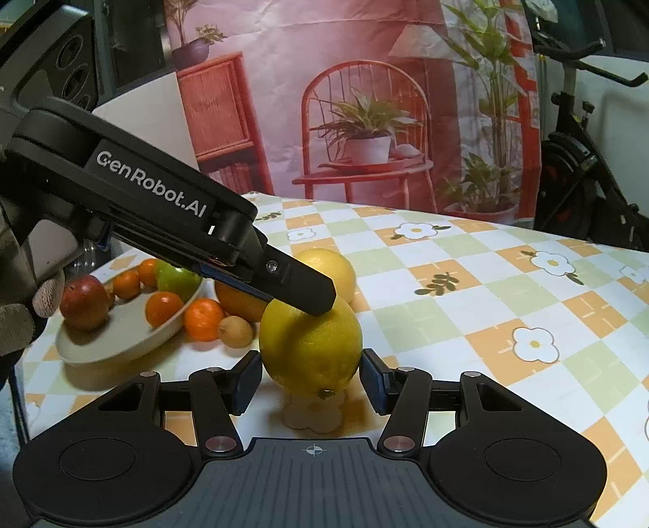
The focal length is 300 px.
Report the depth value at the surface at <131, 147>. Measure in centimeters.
6.2 cm.
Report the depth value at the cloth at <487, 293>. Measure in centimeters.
Somewhere near 23.5 cm.
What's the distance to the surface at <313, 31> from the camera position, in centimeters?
Depth: 64.7 cm.
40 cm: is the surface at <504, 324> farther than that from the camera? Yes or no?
No.
